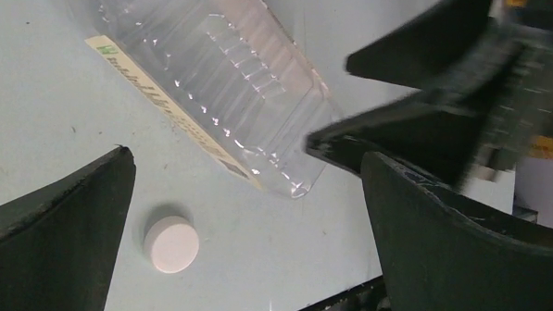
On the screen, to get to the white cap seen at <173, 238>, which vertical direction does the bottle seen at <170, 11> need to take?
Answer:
down
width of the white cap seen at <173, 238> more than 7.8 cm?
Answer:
nope
